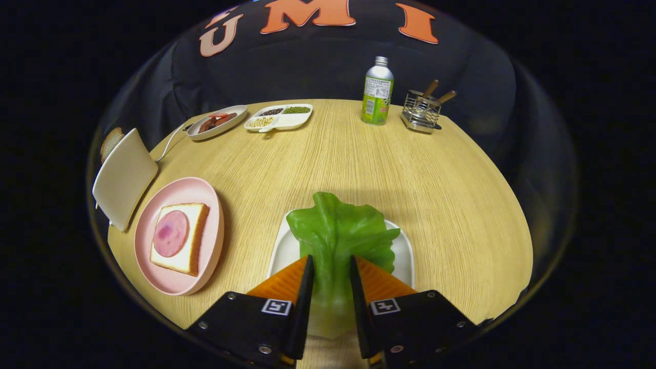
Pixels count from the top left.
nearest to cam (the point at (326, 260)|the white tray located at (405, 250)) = point at (326, 260)
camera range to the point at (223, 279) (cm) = 13
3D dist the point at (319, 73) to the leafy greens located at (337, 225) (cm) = 64
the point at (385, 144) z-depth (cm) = 31
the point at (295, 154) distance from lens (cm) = 28
